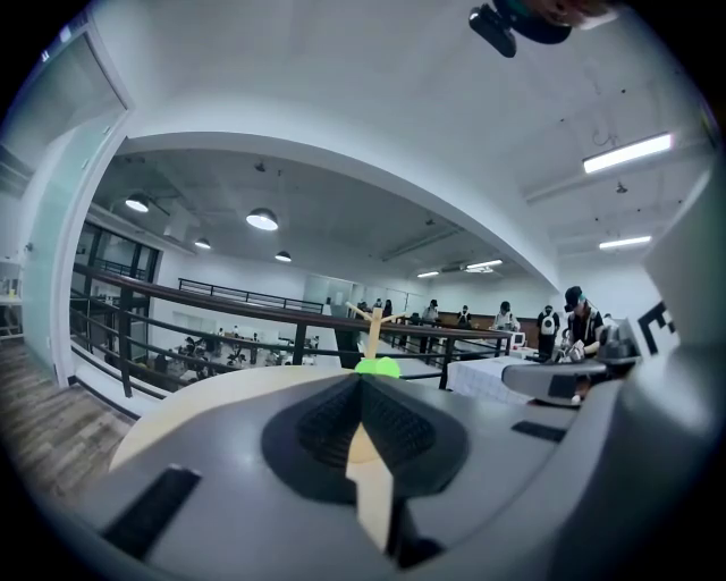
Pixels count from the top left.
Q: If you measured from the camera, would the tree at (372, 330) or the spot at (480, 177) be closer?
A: tree at (372, 330)
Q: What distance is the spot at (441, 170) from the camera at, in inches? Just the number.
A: 56.8
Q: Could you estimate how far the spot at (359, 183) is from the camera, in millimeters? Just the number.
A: 3017
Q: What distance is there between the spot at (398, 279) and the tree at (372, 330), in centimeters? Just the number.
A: 636.8
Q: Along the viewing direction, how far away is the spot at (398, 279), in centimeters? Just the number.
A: 655.2
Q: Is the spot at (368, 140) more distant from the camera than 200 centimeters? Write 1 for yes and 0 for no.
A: 0
